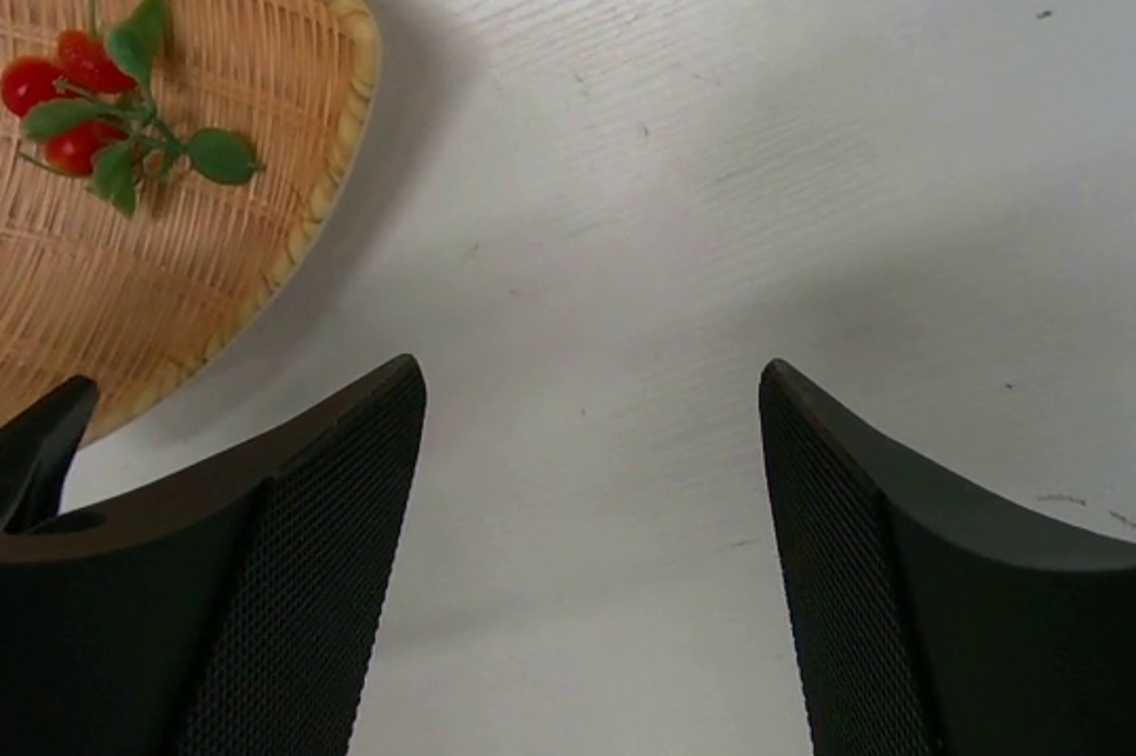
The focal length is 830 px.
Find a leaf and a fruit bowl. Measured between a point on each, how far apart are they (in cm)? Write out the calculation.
Leaf: pixel (224, 156), depth ≈ 30.0 cm
Fruit bowl: pixel (68, 285), depth ≈ 31.9 cm
Offset across the image ≈ 8.5 cm
Depth offset = 31.9 - 30.0 = 1.9 cm
Total distance = √(offset across the image² + depth offset²) = √(8.5² + 1.9²) = 8.7 cm
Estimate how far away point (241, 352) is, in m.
0.337
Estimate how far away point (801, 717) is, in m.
0.326
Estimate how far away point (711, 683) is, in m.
0.330
